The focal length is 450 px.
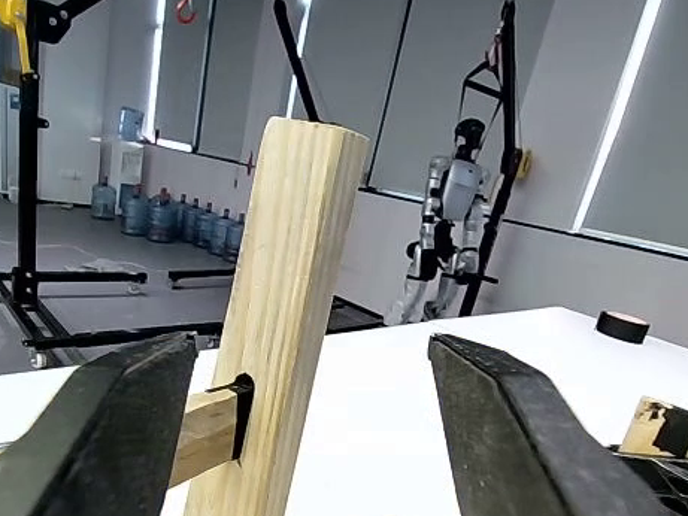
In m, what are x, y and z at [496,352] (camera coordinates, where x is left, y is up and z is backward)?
(-0.028, -0.018, -0.084)

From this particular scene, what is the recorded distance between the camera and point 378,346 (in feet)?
2.12

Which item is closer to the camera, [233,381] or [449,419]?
[449,419]

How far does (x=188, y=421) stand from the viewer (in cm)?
13.5

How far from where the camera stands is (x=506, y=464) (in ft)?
0.21

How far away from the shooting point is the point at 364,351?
24.19 inches

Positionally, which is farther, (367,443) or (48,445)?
(367,443)

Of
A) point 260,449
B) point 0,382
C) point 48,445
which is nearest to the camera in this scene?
point 48,445

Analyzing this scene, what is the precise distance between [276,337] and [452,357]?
8.1cm

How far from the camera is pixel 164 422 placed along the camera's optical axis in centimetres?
8.0

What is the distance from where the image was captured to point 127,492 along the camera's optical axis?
0.209ft

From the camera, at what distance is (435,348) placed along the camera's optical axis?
0.10 metres

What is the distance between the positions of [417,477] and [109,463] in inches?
13.65

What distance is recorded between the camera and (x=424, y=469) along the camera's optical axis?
374 mm

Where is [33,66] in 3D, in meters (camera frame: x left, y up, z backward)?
(1.172, 0.719, -1.755)

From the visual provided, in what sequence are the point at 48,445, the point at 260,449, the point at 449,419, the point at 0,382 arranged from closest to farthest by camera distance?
the point at 48,445 → the point at 449,419 → the point at 260,449 → the point at 0,382

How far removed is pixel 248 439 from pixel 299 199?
0.09 meters

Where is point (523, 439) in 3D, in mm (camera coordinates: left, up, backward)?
(-24, -25, -60)

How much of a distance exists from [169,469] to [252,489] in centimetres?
7.8

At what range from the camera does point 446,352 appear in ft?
0.29

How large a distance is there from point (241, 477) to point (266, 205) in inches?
3.85

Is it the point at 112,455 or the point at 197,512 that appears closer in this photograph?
the point at 112,455
